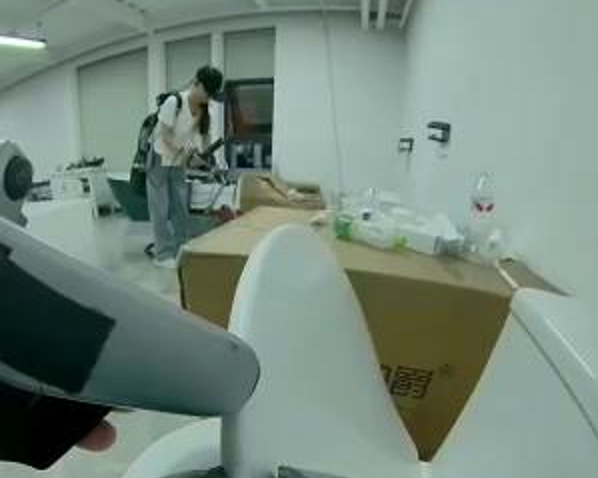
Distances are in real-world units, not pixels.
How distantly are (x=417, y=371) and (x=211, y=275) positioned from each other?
0.468 m

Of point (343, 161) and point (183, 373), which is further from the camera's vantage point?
point (343, 161)

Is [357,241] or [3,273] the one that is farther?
[357,241]

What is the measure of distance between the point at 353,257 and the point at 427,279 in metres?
0.158

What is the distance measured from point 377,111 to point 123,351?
3973 mm

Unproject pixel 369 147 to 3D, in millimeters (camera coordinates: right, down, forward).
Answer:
(828, -1102, 3678)

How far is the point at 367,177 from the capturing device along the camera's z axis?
374.1cm

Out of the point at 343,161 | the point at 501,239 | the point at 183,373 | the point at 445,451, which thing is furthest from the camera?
the point at 343,161

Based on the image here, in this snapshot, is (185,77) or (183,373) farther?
(185,77)

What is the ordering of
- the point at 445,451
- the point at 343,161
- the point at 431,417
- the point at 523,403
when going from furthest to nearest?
the point at 343,161
the point at 431,417
the point at 445,451
the point at 523,403

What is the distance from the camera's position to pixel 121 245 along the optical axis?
2.813 meters

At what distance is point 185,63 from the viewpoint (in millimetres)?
3987

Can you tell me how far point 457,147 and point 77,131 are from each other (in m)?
4.858

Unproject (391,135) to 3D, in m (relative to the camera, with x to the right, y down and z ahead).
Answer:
(1.072, -1.235, 3.602)

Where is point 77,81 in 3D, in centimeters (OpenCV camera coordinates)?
(-322.3, -264.9, 388.2)

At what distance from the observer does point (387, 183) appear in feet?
12.140

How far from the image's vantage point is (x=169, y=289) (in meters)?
1.852

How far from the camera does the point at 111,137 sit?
408.1cm

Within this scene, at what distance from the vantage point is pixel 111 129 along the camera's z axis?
406.4 cm

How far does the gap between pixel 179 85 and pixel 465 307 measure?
466.4cm

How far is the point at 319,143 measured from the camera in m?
3.788

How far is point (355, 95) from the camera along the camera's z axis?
361.1cm

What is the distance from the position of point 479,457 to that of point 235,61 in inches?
181.52
